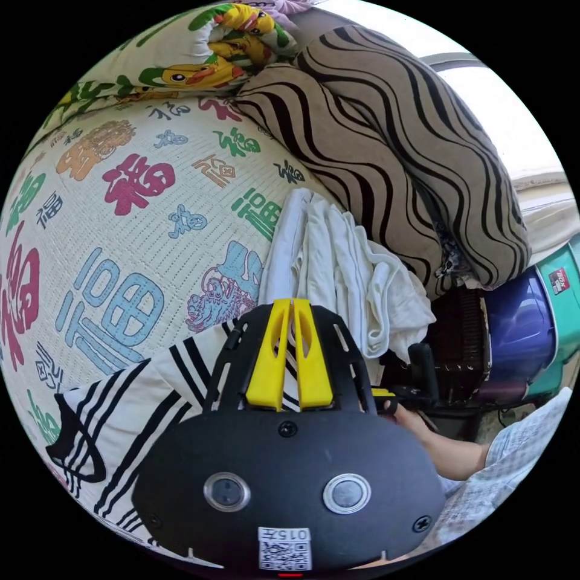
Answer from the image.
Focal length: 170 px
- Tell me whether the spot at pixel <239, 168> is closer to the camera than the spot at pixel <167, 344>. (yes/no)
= No
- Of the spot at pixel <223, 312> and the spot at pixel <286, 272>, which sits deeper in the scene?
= spot at pixel <286, 272>
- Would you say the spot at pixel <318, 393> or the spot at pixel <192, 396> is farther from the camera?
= spot at pixel <192, 396>
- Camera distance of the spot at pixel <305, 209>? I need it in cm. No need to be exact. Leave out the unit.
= 33
